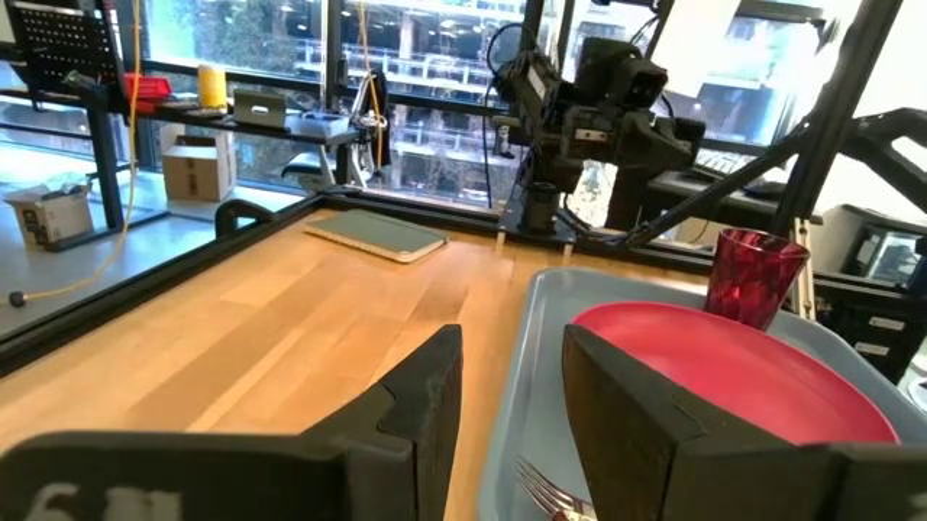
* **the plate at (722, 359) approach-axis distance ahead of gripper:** 291 mm
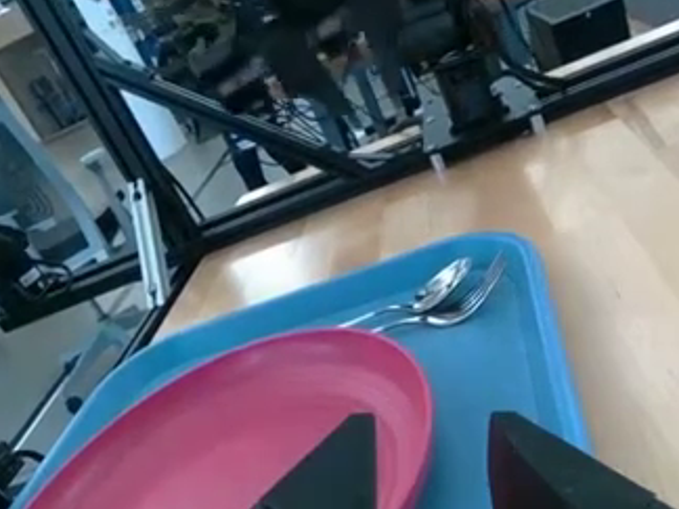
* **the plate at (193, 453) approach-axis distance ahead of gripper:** 270 mm
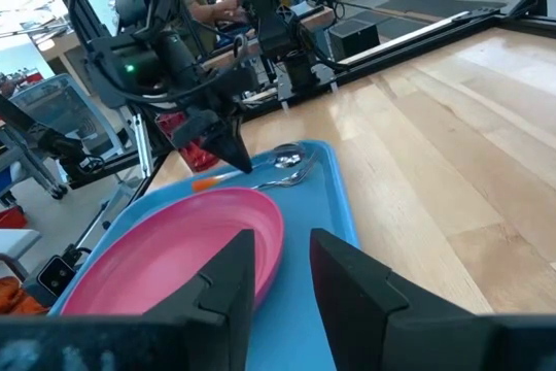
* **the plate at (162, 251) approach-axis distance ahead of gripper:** 266 mm
